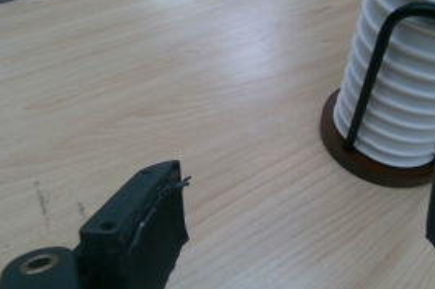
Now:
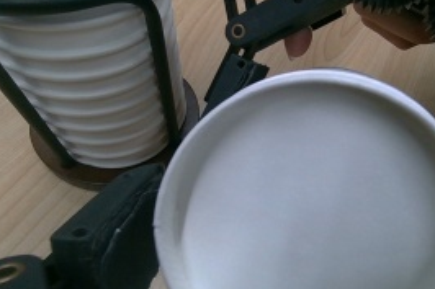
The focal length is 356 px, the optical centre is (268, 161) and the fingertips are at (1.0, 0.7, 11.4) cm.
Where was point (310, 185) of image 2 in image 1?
out of view
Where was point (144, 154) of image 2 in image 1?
[410, 161]
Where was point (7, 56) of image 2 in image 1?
[386, 50]
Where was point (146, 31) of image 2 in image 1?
out of view
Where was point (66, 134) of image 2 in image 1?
[369, 120]
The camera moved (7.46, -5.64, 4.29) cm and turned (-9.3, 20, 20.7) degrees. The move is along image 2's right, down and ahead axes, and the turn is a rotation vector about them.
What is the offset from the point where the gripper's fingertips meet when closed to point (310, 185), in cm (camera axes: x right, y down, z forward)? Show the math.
Same point in image 1: out of view, so can't triangulate
Depth ≈ 7.4 cm
Right of the camera = (x - centre x) * depth / focal length = (310 - 268) * 7.4 / 356 = 0.9 cm
Down from the camera = (y - centre y) * depth / focal length = (185 - 161) * 7.4 / 356 = 0.5 cm
Offset = (right, down, depth) - fingertips = (0.9, 0.5, 7.4) - (1.0, 0.7, 11.4) = (-0.1, -0.2, -4.0) cm
Between the fingers? maybe
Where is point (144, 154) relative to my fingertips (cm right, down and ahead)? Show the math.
Same point in image 1: (410, 161)
Lens distortion: small
Without the rotation = (410, 161) rotated by (9.3, -20, -20.7) degrees = (264, 79)
Shift in x = 264 - 144 = 120 px
Pixels from centre = 264 - 268 = -4 px
Depth = (focal length * move right - pixels from centre * move ahead) / shift = (356 * 7.46 - (-4) * 4.29) / 120 = (2655.76 - (-17.16)) / 120 = 2672.92 / 120 = 22.3 cm
Right of the camera = (x - centre x) * depth / focal length = (144 - 268) * 22.3 / 356 = -7.8 cm
Down from the camera = (y - centre y) * depth / focal length = (154 - 161) * 22.3 / 356 = -0.4 cm
Offset = (right, down, depth) - fingertips = (-7.8, -0.4, 22.3) - (1.0, 0.7, 11.4) = (-8.8, -1.1, 10.9) cm
Between the fingers? no
